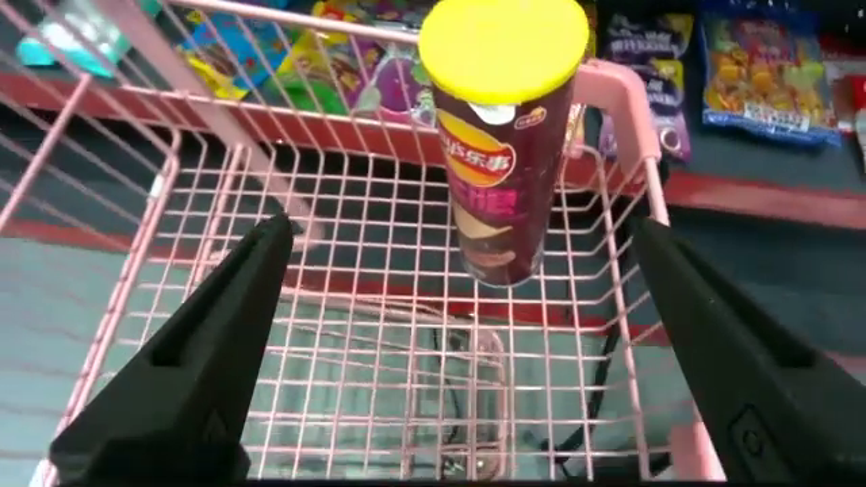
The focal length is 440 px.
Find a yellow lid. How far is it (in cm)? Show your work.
Location: (501, 46)
Edges: (420, 52), (583, 52)
Span in the image = 583 - 420 = 163 px
Physical span ≈ 6.6 cm
Distance = focal length · physical span / span in the image = 440 · 6.6 / 163 = 17.8 cm
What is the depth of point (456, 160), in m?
0.223
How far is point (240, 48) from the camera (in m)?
0.555
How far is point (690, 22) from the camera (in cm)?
59.4
